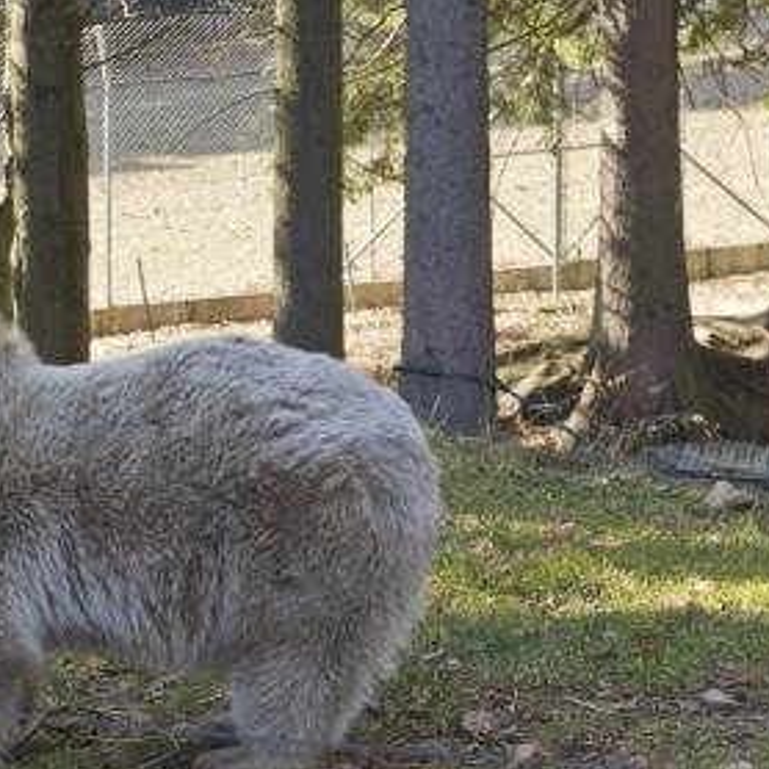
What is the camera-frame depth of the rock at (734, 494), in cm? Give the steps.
Opposite edges: (703, 502), (757, 494)
Physical span across the view ≈ 26.3 cm
Span in the image = sqrt((757 - 703)^2 + (502 - 494)^2) = 55 px
Focal length ≈ 2400 px
Depth = focal length * physical span / span in the image = 2400 * 26.3 / 55 = 1147.6 cm
